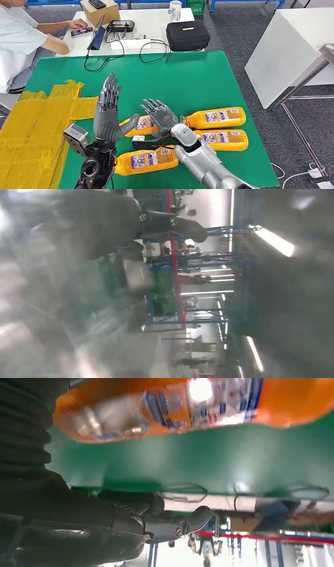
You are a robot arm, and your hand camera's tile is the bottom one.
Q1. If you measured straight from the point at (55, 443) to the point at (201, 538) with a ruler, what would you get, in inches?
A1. 169.7

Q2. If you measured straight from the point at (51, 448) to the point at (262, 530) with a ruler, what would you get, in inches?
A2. 33.0

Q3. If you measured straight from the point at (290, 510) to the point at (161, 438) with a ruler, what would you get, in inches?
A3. 24.4

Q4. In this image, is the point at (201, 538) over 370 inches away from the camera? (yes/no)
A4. No

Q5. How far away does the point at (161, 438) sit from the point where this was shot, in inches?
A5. 12.4

